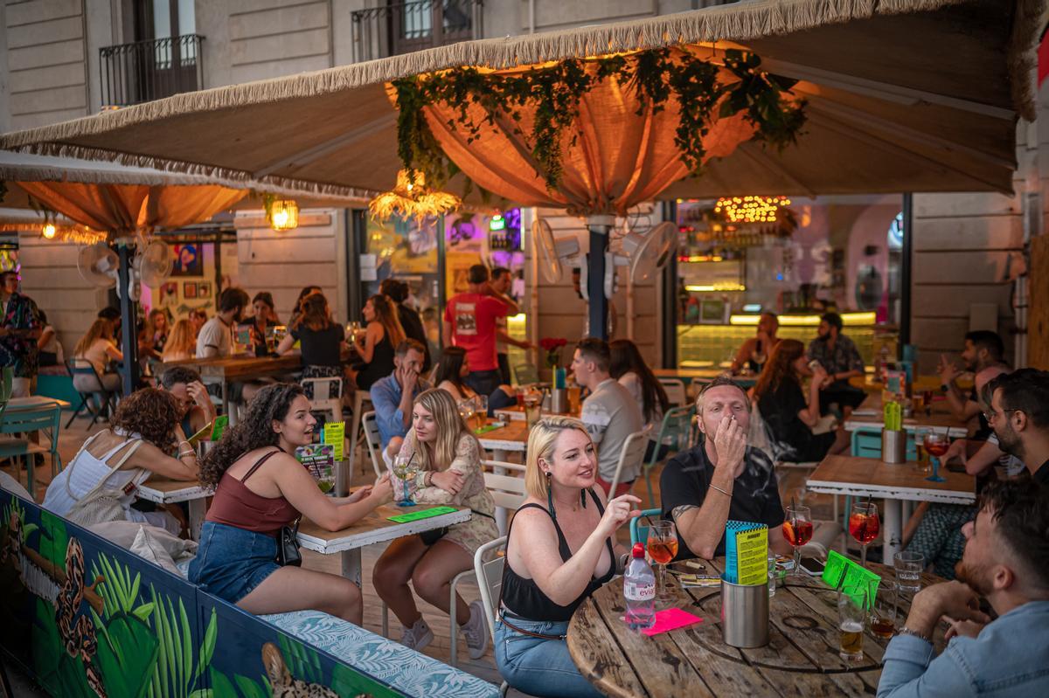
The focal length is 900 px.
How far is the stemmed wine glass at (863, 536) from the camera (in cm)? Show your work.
Endpoints: (863, 501), (863, 565)
Actual span ≈ 22.2 cm
Span in the image = 565 − 501 = 64 px
Depth = focal length × actual span ÷ span in the image = 900 × 22.2 ÷ 64 = 312.2 cm
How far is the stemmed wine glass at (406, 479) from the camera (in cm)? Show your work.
Endpoints: (405, 459), (405, 506)
Actual span ≈ 21.6 cm
Span in the image = 506 − 459 = 47 px
Depth = focal length × actual span ÷ span in the image = 900 × 21.6 ÷ 47 = 413.6 cm
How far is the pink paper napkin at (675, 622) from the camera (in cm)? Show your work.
Endpoints: (641, 631), (696, 615)
Actual span ≈ 15.7 cm
Span in the image = √((696 − 641)² + (631 − 615)²) = 57 px
Depth = focal length × actual span ÷ span in the image = 900 × 15.7 ÷ 57 = 247.9 cm
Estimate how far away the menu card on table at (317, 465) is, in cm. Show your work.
Endpoints: (325, 444), (325, 493)
Actual span ≈ 23.3 cm
Span in the image = 493 − 444 = 49 px
Depth = focal length × actual span ÷ span in the image = 900 × 23.3 ÷ 49 = 428.0 cm
